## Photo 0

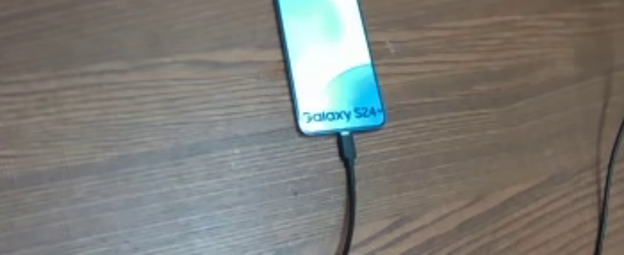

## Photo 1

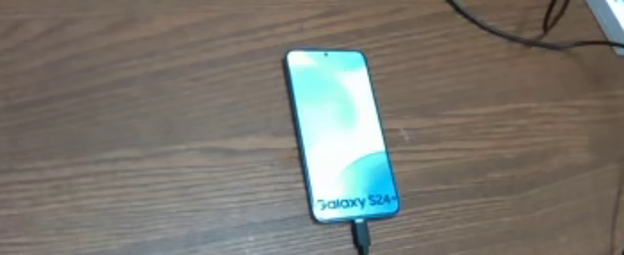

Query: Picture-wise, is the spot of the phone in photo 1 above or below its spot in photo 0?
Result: below
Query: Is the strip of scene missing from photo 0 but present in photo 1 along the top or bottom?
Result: top
